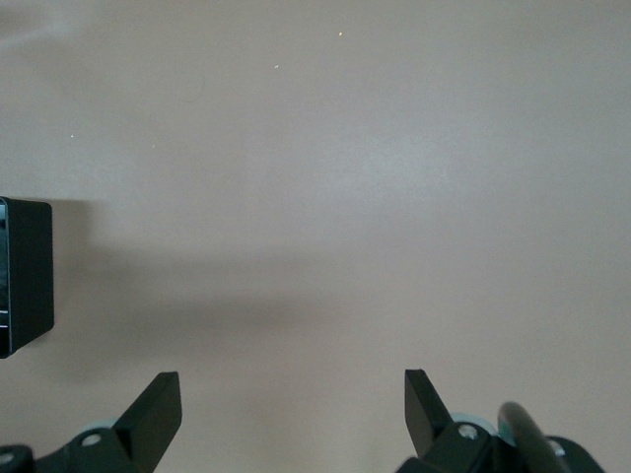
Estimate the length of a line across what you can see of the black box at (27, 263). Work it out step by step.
Real size ≈ 22.2 cm
Edges: (27, 201), (27, 343)
Size in the image = 343 − 201 = 142 px
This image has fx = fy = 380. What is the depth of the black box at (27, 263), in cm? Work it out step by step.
Distance from the camera = focal length × real size / size in the image = 380 × 22.2 / 142 = 59.4 cm
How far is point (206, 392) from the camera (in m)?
0.666
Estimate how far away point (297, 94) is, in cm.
61.2
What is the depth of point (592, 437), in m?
0.649
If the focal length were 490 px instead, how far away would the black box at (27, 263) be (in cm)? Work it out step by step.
Distance from the camera = focal length × real size / size in the image = 490 × 22.2 / 142 = 76.6 cm
